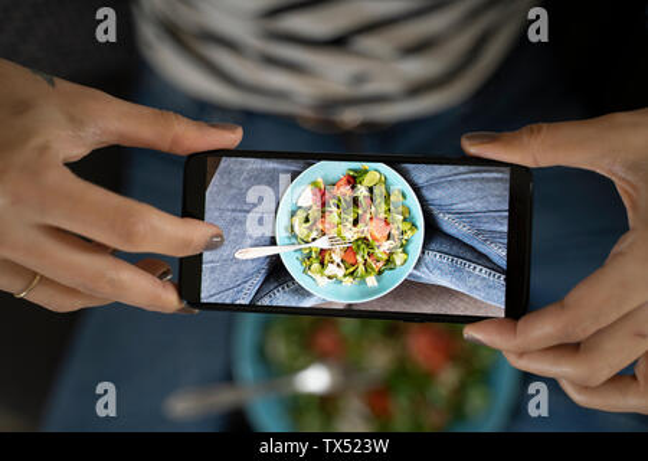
**length the blurred salad bowl at (385, 352) please
A: 0.410 metres
B: 0.101 metres
C: 0.825 metres
D: 0.203 metres**
D

**How far does the blue bowl at (278, 406) extend at its longest?
A: 0.419 metres
B: 0.191 metres**
B

